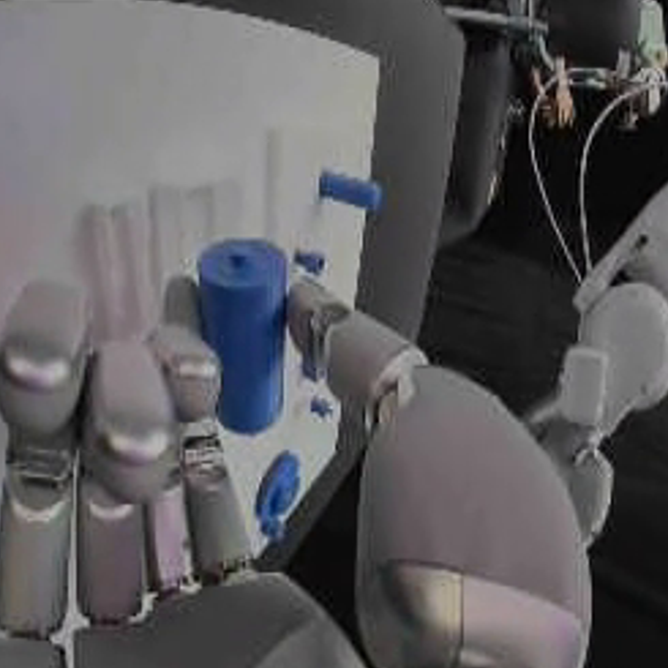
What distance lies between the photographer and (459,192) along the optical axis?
1378mm

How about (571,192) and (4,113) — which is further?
(571,192)

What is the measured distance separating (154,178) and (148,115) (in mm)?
23

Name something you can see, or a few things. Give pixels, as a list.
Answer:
- cylinder [244,331]

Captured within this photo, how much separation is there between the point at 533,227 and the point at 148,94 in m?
3.134

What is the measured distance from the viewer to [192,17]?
0.134 metres

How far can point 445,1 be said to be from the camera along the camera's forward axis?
1.048 meters

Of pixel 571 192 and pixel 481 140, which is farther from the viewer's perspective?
pixel 571 192

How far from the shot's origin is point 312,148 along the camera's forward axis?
0.242 meters

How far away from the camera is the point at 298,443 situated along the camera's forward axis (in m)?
0.368

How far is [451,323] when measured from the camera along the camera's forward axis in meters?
1.936

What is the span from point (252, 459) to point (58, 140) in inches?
9.41

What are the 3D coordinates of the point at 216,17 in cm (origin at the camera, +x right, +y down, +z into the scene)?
(-5.0, -12.4, 14.6)

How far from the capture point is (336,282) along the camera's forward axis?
0.335 m

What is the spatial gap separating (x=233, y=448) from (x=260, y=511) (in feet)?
0.286

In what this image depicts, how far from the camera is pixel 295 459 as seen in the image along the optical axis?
34.9 centimetres

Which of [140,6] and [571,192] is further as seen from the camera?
[571,192]

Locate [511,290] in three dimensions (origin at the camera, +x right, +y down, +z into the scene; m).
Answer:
(1.178, -0.237, 2.306)
